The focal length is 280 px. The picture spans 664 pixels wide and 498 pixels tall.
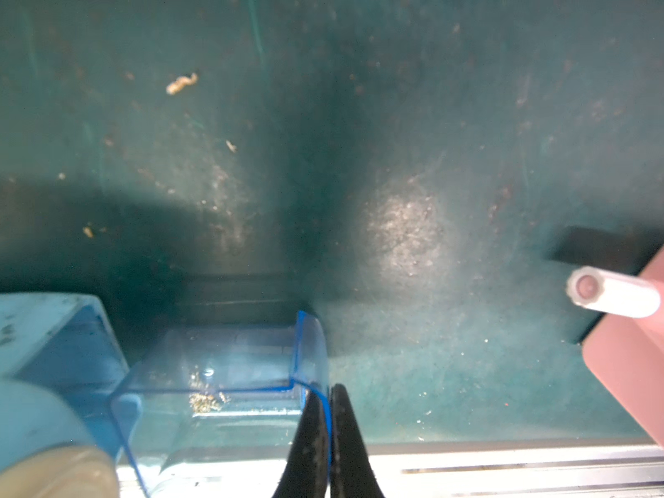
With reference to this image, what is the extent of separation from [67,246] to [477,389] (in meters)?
0.163

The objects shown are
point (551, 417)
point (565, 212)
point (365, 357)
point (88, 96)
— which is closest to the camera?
point (88, 96)

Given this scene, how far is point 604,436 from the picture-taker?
0.522 ft

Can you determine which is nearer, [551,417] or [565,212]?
[565,212]

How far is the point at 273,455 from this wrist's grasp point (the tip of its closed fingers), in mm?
60

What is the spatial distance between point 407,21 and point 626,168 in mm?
78

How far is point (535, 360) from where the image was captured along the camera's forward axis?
124 mm

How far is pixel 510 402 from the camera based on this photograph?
0.449 feet

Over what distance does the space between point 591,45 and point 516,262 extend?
58 millimetres

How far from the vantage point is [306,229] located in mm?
85

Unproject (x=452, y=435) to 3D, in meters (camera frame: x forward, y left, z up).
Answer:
(0.145, -0.060, -0.087)

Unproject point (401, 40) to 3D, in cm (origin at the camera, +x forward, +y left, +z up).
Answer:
(6.6, -1.6, 4.6)

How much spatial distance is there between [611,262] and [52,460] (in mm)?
164

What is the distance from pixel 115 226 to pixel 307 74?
2.64 inches

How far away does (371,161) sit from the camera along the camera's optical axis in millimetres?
78

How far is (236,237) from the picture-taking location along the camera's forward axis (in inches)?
3.29

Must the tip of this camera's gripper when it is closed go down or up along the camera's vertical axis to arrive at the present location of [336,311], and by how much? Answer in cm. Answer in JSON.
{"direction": "up", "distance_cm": 2.9}

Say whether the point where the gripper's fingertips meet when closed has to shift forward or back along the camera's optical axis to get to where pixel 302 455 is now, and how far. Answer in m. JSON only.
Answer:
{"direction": "back", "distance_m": 0.029}

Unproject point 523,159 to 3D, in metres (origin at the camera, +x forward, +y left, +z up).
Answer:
(0.083, -0.054, 0.024)

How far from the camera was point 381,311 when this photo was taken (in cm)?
10.3

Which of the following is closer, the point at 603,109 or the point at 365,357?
the point at 603,109

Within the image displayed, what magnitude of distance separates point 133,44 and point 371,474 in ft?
0.343

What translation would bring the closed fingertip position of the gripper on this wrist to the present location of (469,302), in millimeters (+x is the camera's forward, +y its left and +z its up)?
(10, -55, 32)

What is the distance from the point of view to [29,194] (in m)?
0.071

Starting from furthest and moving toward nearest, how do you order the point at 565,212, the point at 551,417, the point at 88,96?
the point at 551,417 > the point at 565,212 > the point at 88,96

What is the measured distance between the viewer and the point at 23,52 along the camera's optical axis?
0.058 metres

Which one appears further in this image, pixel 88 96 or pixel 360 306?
pixel 360 306
